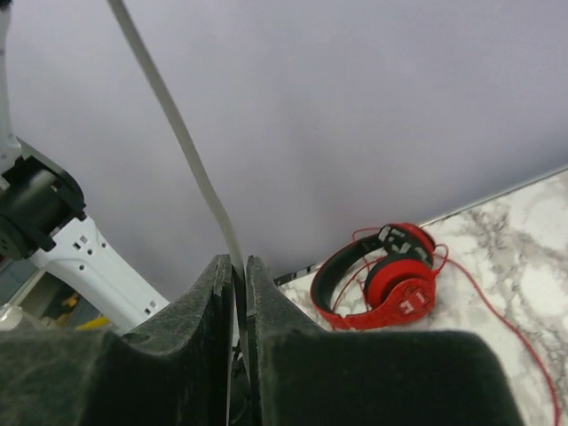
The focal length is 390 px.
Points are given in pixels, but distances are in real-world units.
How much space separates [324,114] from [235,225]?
0.258m

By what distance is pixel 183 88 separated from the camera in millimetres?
596

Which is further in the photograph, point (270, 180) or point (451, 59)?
point (270, 180)

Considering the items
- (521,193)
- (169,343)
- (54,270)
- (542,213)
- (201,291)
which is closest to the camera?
(169,343)

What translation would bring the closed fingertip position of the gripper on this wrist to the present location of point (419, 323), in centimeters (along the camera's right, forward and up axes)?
(19.1, 36.2, -12.3)

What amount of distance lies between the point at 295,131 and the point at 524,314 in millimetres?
398

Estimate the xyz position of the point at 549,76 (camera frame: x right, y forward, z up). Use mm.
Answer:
(394, 600, 203)

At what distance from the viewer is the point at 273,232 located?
0.727m

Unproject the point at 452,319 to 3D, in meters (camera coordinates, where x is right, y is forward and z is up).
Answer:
(0.209, 0.494, -0.132)

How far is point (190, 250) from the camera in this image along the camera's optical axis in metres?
0.747

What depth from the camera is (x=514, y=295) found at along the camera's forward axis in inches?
18.93

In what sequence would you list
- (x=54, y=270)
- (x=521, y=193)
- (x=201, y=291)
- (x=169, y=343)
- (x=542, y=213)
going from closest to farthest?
(x=169, y=343) → (x=201, y=291) → (x=54, y=270) → (x=542, y=213) → (x=521, y=193)

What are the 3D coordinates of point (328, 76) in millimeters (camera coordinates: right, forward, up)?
(67, 593, 207)

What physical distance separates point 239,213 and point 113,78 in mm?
307

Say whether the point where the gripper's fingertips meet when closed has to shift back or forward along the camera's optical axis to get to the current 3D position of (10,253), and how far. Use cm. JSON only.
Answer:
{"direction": "forward", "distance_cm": 21.2}

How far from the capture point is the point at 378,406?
30 millimetres

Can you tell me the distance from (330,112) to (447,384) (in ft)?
2.017

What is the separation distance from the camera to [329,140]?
641 mm

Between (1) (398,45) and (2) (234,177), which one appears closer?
(1) (398,45)

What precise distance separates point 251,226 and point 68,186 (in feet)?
1.229

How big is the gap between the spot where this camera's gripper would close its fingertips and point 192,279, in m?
0.669

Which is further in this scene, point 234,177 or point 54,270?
point 234,177

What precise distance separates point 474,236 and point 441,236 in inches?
1.88

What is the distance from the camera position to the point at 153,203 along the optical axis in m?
0.695

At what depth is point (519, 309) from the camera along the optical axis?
464mm

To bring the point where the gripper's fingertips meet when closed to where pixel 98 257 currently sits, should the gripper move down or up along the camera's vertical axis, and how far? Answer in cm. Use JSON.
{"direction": "down", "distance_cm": 2.8}

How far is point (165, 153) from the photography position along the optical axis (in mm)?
648
